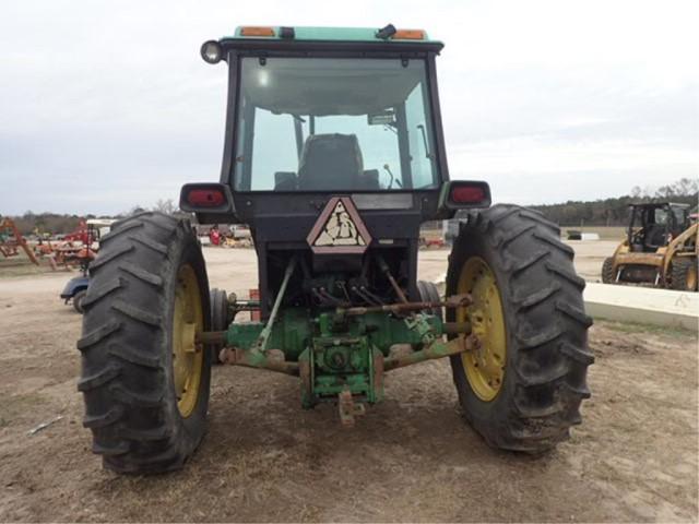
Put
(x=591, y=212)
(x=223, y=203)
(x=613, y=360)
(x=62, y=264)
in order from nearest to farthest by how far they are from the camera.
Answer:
(x=223, y=203) < (x=613, y=360) < (x=62, y=264) < (x=591, y=212)

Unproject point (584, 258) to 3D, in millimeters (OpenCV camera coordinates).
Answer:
(9671, -157, 22859)

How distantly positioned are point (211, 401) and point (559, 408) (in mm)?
2640

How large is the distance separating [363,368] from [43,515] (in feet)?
5.63

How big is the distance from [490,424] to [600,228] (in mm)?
55627

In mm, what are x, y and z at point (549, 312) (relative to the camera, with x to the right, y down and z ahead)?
(1013, 257, 2812)

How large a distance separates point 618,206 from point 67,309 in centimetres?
5791

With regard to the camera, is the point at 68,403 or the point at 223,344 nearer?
the point at 223,344

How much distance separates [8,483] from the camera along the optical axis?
297cm

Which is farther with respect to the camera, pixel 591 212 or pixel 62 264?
pixel 591 212

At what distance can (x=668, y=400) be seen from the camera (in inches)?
167

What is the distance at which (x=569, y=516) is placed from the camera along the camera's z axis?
255 centimetres

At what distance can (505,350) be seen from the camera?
10.1 feet

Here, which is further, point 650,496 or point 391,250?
point 391,250

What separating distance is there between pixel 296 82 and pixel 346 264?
1221 millimetres

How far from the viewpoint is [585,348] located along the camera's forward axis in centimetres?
285

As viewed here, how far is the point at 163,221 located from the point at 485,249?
1846 millimetres

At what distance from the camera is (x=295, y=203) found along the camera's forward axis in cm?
341

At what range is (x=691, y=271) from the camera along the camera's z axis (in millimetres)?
11359

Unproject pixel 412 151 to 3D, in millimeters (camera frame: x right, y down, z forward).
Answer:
(431, -761, 3818)

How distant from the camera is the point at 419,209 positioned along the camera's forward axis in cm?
356

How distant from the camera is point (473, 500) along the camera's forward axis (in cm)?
269

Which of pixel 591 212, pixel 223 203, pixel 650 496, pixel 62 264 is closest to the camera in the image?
pixel 650 496
